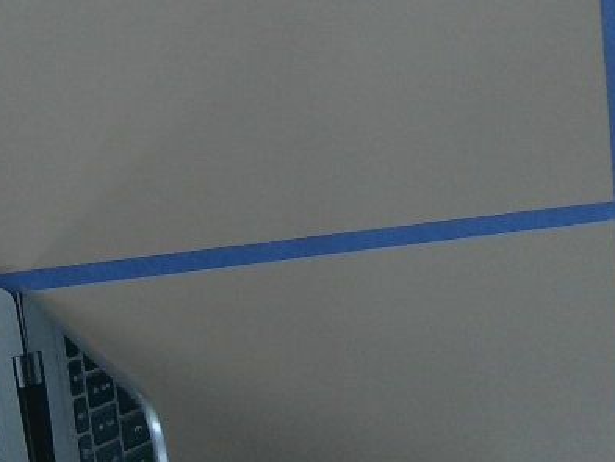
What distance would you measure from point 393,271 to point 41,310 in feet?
0.569

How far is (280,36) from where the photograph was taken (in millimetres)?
348

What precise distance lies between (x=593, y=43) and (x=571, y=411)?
0.191 meters

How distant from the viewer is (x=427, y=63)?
360 mm

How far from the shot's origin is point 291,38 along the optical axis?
1.145 feet

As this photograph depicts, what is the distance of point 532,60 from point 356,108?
9.4 centimetres

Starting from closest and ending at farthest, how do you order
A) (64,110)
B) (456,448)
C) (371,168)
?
1. (64,110)
2. (371,168)
3. (456,448)

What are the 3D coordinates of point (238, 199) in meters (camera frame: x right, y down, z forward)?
(-0.034, -0.015, 0.355)

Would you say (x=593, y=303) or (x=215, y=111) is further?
(x=593, y=303)

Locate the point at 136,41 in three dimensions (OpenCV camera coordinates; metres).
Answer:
(-0.081, -0.090, 0.339)

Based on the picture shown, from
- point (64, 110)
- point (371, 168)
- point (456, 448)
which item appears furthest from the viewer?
point (456, 448)

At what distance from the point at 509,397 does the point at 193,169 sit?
200 millimetres

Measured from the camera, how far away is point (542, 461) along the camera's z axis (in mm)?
393

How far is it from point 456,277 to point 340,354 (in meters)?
0.071

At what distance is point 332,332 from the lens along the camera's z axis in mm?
369

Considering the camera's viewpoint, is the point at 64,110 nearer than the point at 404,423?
Yes

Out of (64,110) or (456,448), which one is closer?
(64,110)

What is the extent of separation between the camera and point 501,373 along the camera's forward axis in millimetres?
384

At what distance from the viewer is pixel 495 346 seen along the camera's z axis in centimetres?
38.2

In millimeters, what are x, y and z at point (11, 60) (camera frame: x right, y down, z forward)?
(-139, -80, 332)

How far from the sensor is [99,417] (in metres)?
0.357

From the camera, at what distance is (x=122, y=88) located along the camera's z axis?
341 mm

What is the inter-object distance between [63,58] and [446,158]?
193 millimetres
